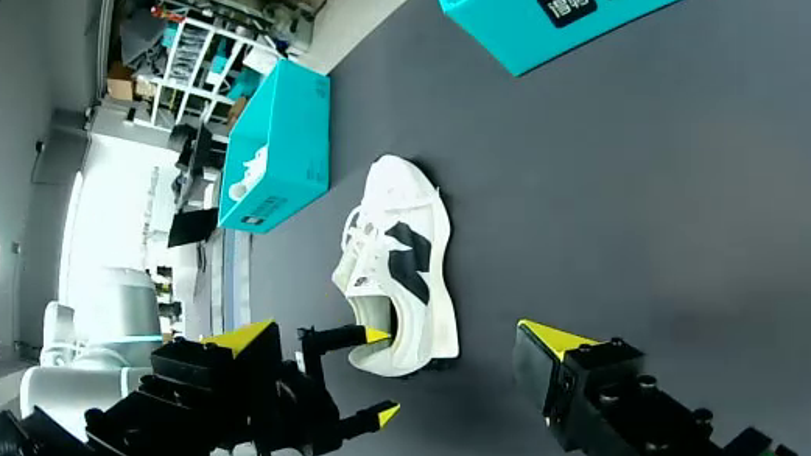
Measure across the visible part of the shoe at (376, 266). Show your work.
Real span ~ 13.3 cm
Edge pixels: (334, 270), (443, 262)
Span in the image = sqrt((443 - 334)**2 + (270 - 262)**2) = 109 px
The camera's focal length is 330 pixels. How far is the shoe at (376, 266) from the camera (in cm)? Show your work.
Distance from the camera = focal length * real span / span in the image = 330 * 13.3 / 109 = 40.3 cm
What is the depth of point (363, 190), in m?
0.558
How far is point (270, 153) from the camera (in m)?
0.569
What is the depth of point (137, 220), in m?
3.176
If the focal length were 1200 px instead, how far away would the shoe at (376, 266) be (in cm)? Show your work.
Distance from the camera = focal length * real span / span in the image = 1200 * 13.3 / 109 = 146.4 cm
